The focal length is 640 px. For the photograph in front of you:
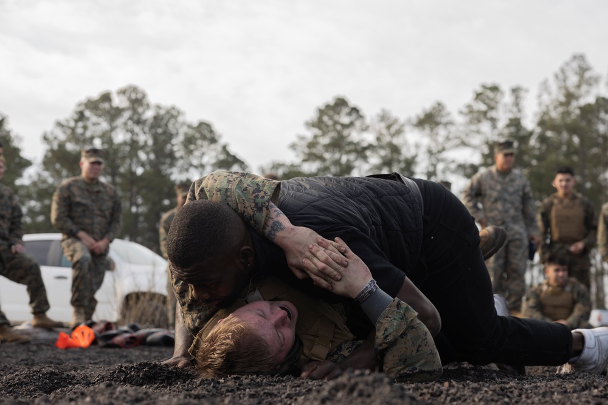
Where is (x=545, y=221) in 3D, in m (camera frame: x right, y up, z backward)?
(3.83, -0.30, -10.14)

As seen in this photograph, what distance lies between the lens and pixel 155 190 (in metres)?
32.5

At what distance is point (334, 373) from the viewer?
113 inches

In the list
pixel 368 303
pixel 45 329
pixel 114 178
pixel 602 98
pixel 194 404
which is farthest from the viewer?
pixel 114 178

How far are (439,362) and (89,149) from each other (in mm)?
7128

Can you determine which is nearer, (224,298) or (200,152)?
(224,298)

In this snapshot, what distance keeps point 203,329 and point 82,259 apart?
5656 millimetres

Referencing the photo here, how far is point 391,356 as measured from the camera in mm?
2807

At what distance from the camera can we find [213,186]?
3.04 meters

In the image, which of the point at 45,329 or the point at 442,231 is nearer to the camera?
the point at 442,231

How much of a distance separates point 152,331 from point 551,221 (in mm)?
6344

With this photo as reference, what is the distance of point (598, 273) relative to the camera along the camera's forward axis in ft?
92.3

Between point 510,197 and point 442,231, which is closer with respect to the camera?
point 442,231

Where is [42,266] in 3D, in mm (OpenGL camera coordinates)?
(-4179, -1029, -10180)

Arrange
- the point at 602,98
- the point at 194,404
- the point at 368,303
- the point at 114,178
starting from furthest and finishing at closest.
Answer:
the point at 114,178 > the point at 602,98 > the point at 368,303 > the point at 194,404

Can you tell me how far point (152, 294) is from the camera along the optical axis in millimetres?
9703

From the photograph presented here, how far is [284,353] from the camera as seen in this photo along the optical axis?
3.02 meters

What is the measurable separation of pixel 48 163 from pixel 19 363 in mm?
29379

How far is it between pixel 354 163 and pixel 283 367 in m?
28.1

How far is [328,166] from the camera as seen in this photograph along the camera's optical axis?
30.8 m

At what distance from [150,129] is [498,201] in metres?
27.2

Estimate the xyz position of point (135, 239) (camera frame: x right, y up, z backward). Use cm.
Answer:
(-833, -184, -3159)

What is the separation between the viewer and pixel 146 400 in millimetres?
2158
